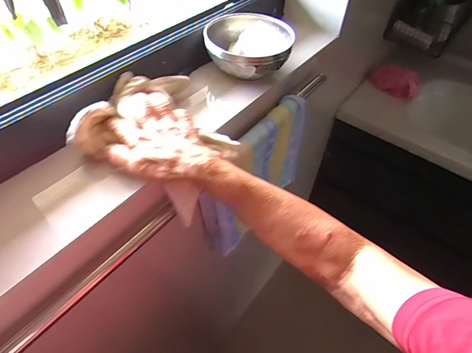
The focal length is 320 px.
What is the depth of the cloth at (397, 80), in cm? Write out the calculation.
Edge pixels: (375, 69), (418, 91)
Actual size ≈ 12.9 cm
Apparent size = sqrt((418 - 375)^2 + (91 - 69)^2) = 48 px
Depth = focal length * actual size / apparent size = 320 * 12.9 / 48 = 86.0 cm
